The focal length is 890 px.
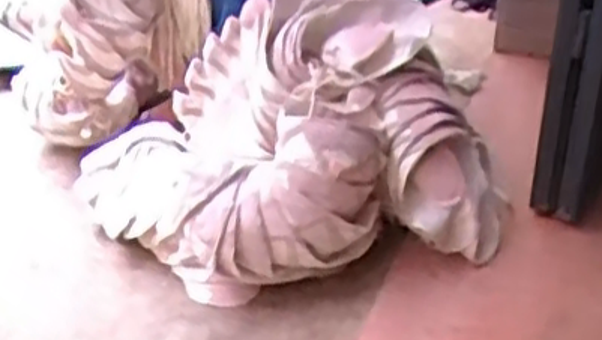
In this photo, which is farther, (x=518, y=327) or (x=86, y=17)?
(x=86, y=17)

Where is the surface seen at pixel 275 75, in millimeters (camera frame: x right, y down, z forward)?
(-41, -151, 1441)

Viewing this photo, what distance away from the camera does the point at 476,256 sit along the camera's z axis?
4.906 ft

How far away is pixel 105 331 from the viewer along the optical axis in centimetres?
138.9

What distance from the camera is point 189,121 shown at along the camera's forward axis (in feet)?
5.15

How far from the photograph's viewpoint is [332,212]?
53.23 inches

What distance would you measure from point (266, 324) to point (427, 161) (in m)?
0.36

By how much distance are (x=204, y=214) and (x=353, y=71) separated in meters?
0.37

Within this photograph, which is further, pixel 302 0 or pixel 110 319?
pixel 302 0

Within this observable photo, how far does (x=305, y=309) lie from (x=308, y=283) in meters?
0.04

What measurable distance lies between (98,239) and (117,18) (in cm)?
40.4

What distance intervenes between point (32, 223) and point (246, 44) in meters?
0.59

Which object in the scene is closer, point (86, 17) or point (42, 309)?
point (42, 309)

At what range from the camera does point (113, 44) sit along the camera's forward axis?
1646 millimetres

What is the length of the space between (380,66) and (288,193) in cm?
34.2

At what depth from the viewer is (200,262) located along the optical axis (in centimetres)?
138.1

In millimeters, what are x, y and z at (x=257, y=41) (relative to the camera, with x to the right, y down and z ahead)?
(-71, -211, 1464)

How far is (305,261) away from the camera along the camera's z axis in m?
1.39

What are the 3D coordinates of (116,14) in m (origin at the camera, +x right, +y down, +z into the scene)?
(-0.340, -0.286, 1.642)

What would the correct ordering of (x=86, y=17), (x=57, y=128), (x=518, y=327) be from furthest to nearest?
1. (x=57, y=128)
2. (x=86, y=17)
3. (x=518, y=327)

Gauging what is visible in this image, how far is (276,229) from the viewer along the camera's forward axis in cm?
135.5

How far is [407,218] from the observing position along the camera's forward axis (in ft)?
4.78

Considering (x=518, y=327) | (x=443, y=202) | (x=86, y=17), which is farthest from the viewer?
(x=86, y=17)
